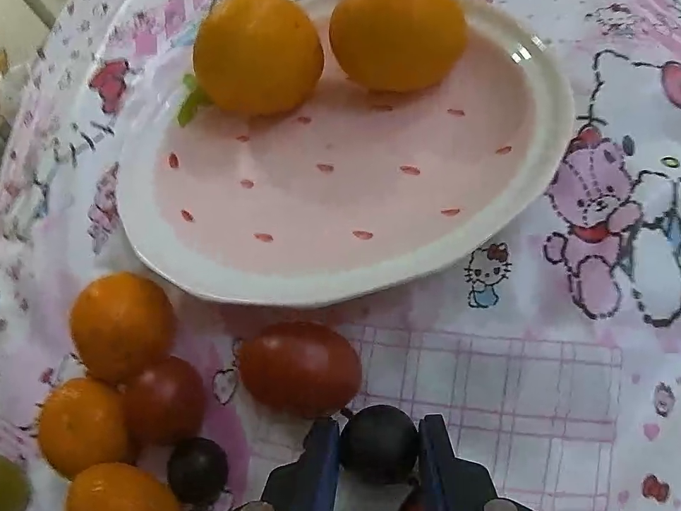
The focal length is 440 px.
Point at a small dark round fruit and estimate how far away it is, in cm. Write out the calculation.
Location: (378, 437)
Edge pixels: (379, 405), (379, 483)
Size in pixels = 483 - 405 = 78 px
Physical size ≈ 2.2 cm
Distance = focal length * physical size / size in pixels = 440 * 2.2 / 78 = 12.4 cm
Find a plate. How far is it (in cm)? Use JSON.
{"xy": [358, 193], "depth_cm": 16.9}
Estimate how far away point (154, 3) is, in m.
0.231
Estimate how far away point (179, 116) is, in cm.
18.9
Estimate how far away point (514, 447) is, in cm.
12.0
